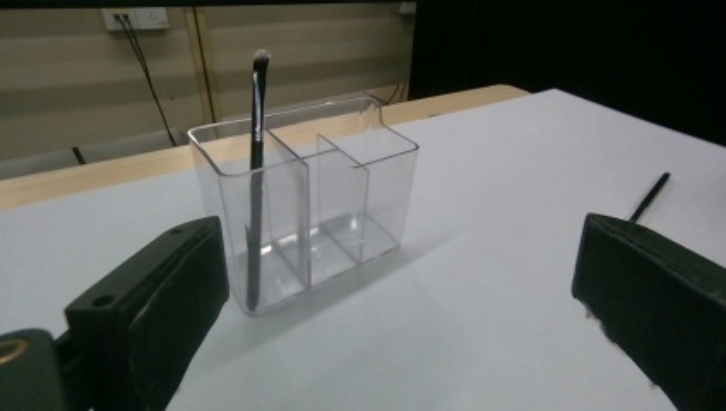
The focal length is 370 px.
Please report the distance between the lens and the spot at (422, 127). Measure in m. Round it. 0.47 m.
Estimate the distance from the camera to the spot at (535, 71). Measure in m. Round it. 1.23 m.
Can you tell if the spot at (264, 178) is closer to the camera than the spot at (269, 261)? Yes.
the depth at the spot at (468, 338)? Measure in m. Round it. 0.22 m.
